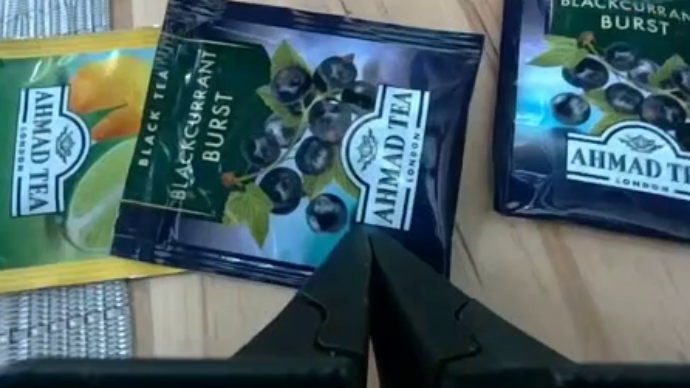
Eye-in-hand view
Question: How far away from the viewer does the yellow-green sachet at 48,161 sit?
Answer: From where the picture was taken, the yellow-green sachet at 48,161 is about 124 mm away.

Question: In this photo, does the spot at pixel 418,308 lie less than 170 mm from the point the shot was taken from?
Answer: yes

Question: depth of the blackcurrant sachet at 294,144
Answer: The blackcurrant sachet at 294,144 appears at a camera distance of 120 mm.

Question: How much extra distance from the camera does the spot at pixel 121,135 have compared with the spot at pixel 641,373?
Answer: The distance from the camera to the spot at pixel 121,135 exceeds that to the spot at pixel 641,373 by 88 mm.

